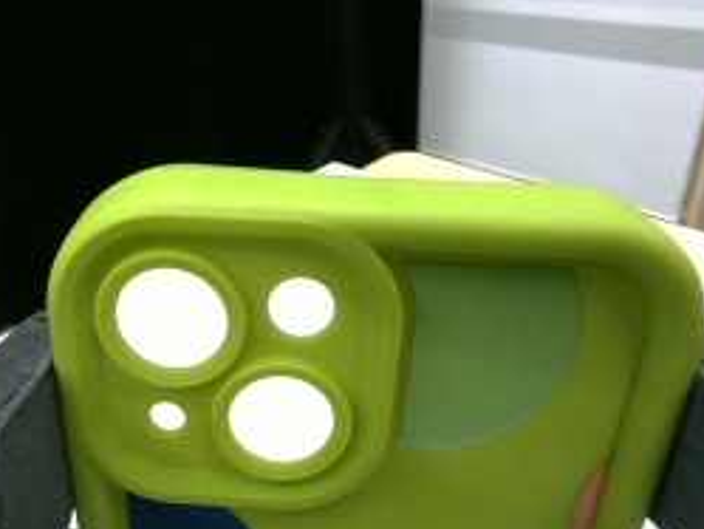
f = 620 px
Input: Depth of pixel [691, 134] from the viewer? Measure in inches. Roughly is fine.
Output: Somewhere near 55in.
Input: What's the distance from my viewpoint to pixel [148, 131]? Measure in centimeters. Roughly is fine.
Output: Its depth is about 124cm.
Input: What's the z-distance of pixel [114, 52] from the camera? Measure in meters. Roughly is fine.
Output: Depth: 1.13m.
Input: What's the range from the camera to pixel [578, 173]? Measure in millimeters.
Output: Pixel [578, 173] sits about 1605mm away.
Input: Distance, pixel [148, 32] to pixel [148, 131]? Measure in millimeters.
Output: Best guess: 190mm.
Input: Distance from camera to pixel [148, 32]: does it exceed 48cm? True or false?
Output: True.
